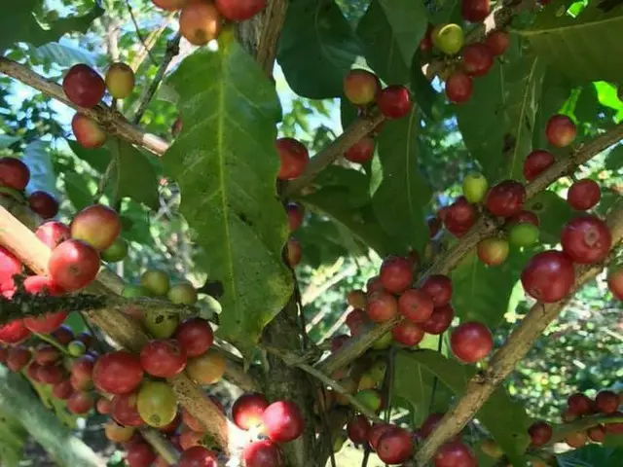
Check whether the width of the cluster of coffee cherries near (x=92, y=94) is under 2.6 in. Yep.
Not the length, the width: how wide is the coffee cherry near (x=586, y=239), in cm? I'd estimate 1.5 cm.
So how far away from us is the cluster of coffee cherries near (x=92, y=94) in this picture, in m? Approximately 0.355 m.
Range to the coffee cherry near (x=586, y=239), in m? Roughly 0.335 m from the viewpoint.
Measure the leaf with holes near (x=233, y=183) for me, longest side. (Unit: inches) Around 3.5 in, longest side.
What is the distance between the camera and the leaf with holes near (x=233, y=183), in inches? Depth: 12.1 in.
